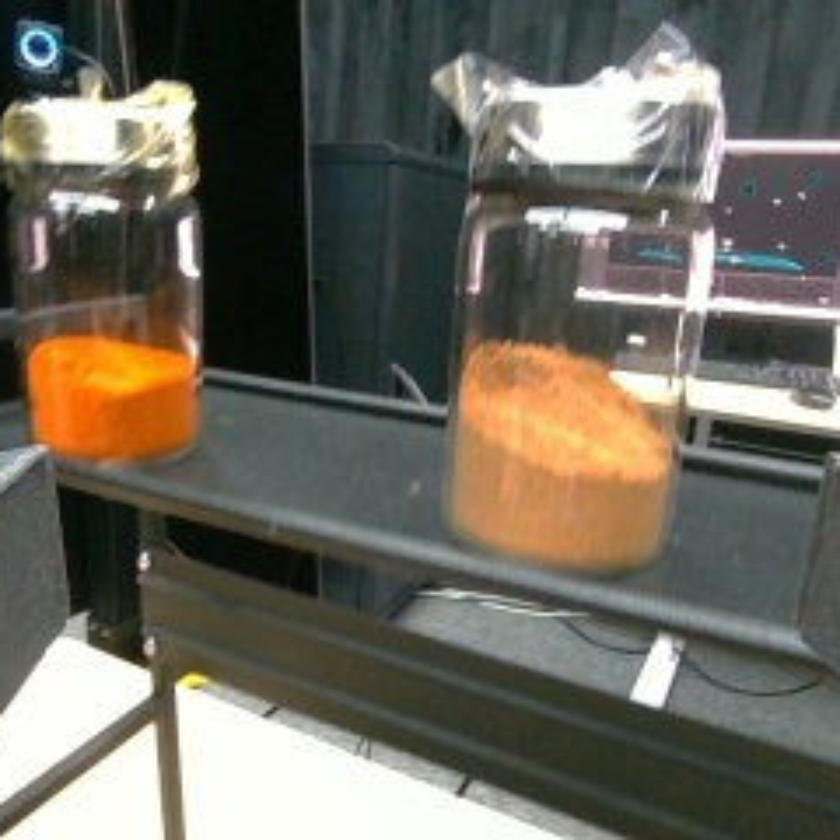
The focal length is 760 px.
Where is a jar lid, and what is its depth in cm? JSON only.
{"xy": [127, 134], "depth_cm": 21.5}
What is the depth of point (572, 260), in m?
0.147
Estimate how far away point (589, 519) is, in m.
0.147
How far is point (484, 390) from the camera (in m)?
0.157
